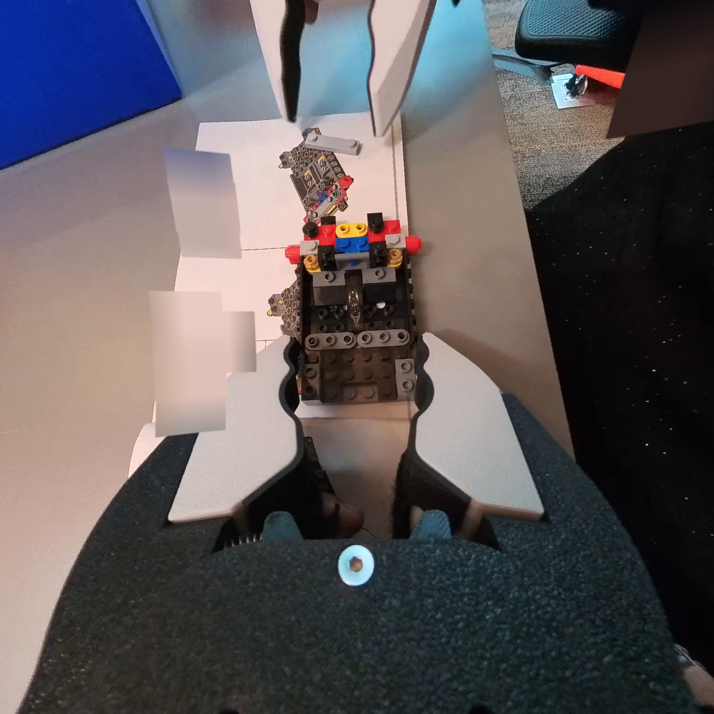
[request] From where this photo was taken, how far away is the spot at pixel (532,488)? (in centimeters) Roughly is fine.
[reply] 6 cm
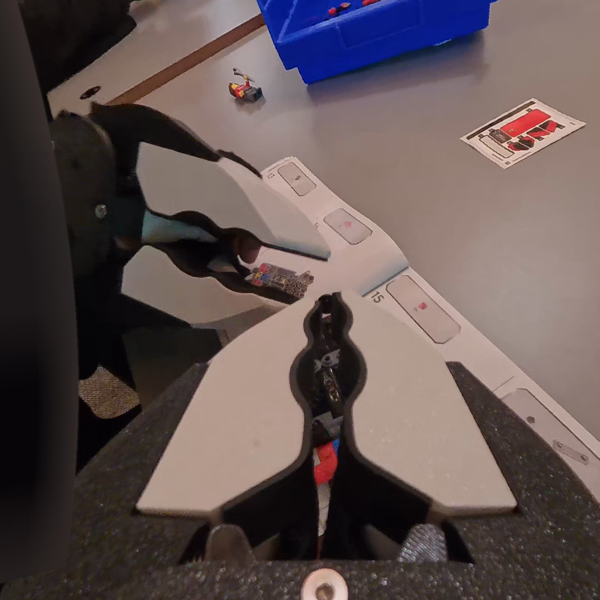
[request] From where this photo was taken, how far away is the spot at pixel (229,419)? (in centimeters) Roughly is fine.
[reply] 8 cm
